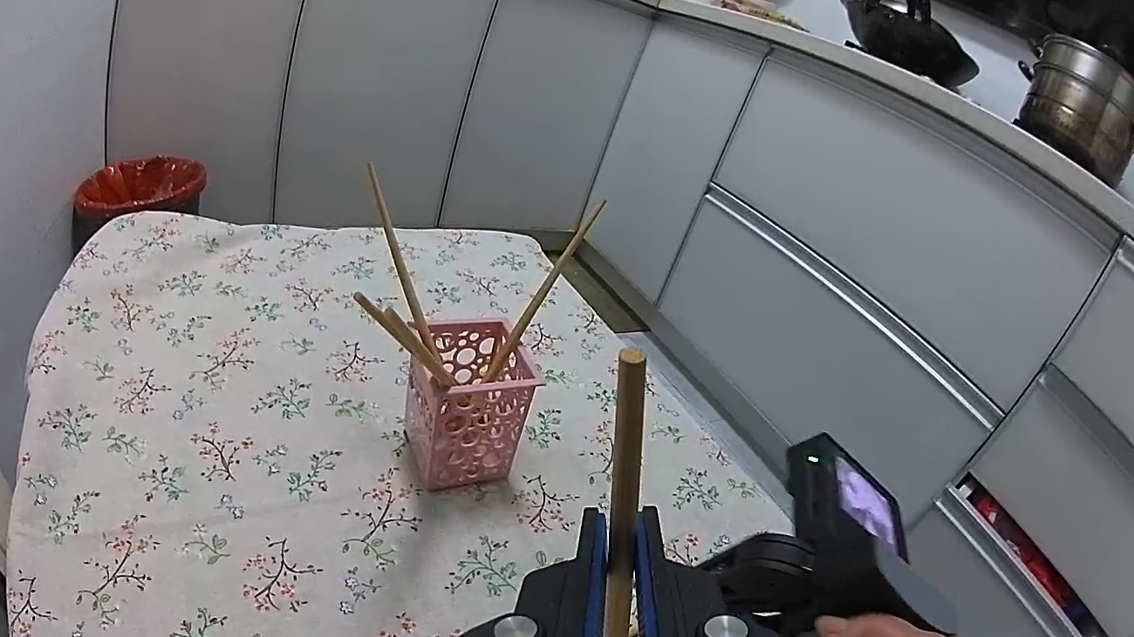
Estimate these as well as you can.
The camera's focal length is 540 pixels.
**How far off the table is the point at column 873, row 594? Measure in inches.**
around 6.8 inches

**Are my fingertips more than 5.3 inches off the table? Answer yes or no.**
yes

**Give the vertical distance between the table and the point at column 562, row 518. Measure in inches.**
around 0.0 inches

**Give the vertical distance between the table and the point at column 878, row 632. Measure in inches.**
around 6.3 inches

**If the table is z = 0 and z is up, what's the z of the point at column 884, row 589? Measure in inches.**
around 7.0 inches

